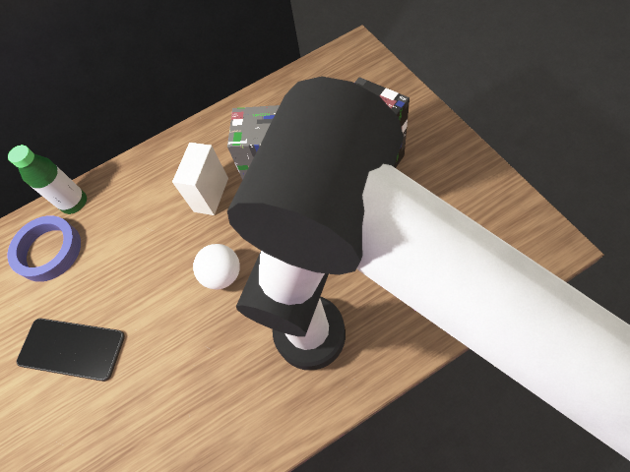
the point at (605, 77) z-depth (cm): 162.7
depth to the bottle seen at (48, 180) (cm): 69.2
direct distance the box seen at (201, 178)–the ball seen at (216, 266) (cm): 13.7
straight-line distance the point at (605, 77) to the bottle seen at (48, 180) (cm): 177.1
distance camera to the ball seen at (216, 266) (cm): 62.4
camera range to the box seen at (201, 178) (cm): 66.8
closest between the point at (286, 271) and the point at (598, 300): point at (286, 271)
the point at (202, 275) observed depth (cm): 62.9
